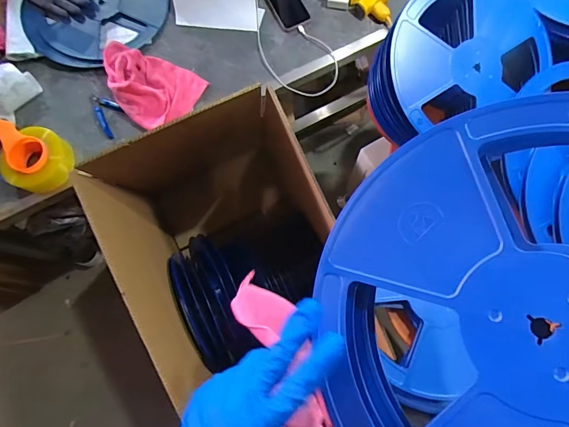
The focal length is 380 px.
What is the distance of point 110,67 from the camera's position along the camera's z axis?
882mm

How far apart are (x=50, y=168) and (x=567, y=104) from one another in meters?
0.879

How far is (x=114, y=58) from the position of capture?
0.883 metres

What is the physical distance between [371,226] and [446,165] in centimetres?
7.7

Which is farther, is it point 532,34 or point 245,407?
point 532,34

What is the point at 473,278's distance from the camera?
0.266 meters

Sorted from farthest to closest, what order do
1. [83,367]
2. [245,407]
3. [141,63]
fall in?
1. [83,367]
2. [141,63]
3. [245,407]

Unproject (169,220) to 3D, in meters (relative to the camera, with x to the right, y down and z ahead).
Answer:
(-0.351, 0.020, 1.179)

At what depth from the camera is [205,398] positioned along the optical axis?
0.973ft

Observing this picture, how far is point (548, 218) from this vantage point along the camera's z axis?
0.661m

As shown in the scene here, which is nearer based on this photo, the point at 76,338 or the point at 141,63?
the point at 141,63

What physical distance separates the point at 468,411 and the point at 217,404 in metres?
0.178

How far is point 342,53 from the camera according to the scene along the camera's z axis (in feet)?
3.016

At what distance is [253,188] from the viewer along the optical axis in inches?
46.01

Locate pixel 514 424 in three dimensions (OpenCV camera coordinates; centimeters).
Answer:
(14.7, 13.4, 24.0)

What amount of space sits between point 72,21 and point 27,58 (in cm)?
13.5

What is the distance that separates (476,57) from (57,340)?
1.414m

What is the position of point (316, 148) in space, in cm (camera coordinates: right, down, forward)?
(11.3, -22.4, 131.4)

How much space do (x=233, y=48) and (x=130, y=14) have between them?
27.0 centimetres

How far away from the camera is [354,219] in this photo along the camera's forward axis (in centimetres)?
32.1

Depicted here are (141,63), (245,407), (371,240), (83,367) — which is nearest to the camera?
(245,407)

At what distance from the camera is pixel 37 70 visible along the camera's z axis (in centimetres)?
89.4

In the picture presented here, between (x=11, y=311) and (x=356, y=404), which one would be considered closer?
(x=356, y=404)
